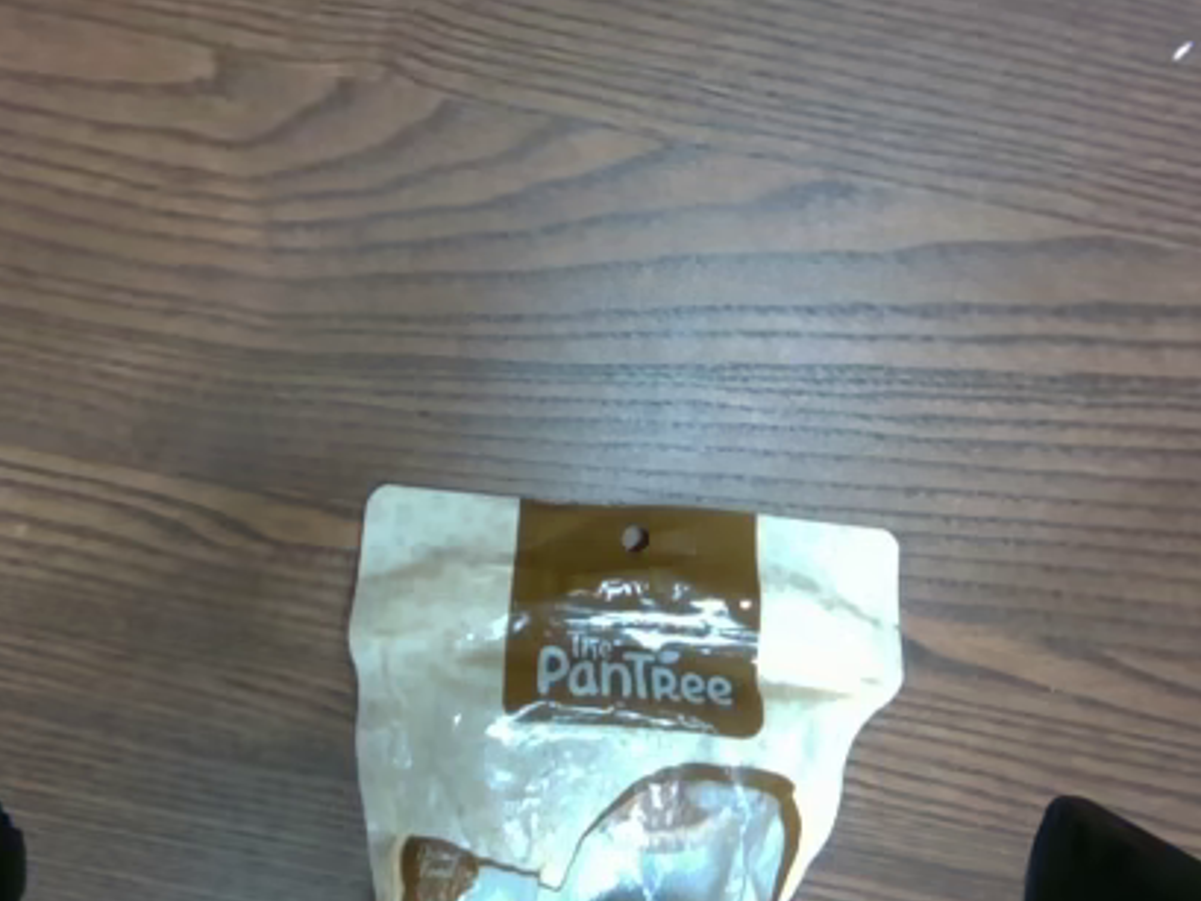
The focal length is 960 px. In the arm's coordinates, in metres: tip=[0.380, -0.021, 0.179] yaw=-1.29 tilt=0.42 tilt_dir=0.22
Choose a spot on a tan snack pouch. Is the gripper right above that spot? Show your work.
Tan snack pouch: at (629, 658)
Going straight down, the gripper lands at: (491, 617)
Error right in the image ≈ 0.038 m
Error up in the image ≈ -0.011 m
Image right, in the arm's axes = (cos(yaw), sin(yaw)) = (cos(-1.29), sin(-1.29)) = (0.277, -0.961)
Image up, in the arm's axes = (-sin(yaw), cos(yaw)) = (0.961, 0.277)
Move = error right × image right + error up × image up = 0.038 × (0.277, -0.961) + (-0.011) × (0.961, 0.277) = (0.000, -0.040) m
Target = tip + move = (0.380, -0.021) + (0.000, -0.040) = (0.380, -0.061) m
Length of the move = √(0.000² + (-0.040)²) = 0.040 m
Lined up (within 0.02 m)? 0.040 ≥ 0.02, so no
